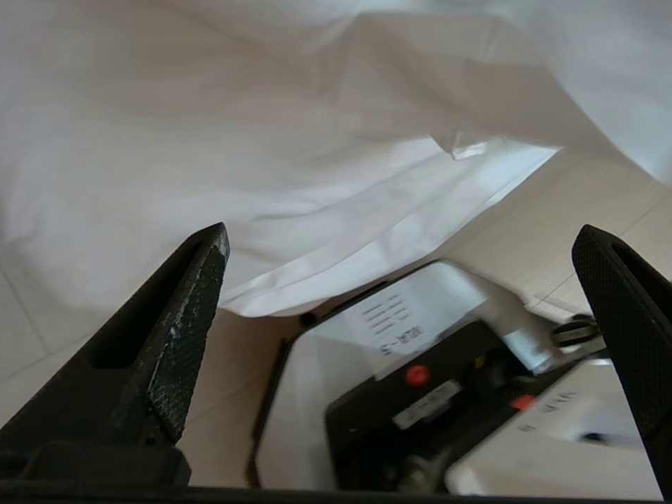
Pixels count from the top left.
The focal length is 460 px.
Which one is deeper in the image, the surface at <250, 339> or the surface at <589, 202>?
surface at <589, 202>
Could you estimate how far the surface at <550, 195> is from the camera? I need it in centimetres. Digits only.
112.1
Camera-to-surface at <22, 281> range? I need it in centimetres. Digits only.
71.2
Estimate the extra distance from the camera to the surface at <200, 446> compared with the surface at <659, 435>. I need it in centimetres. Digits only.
63.7
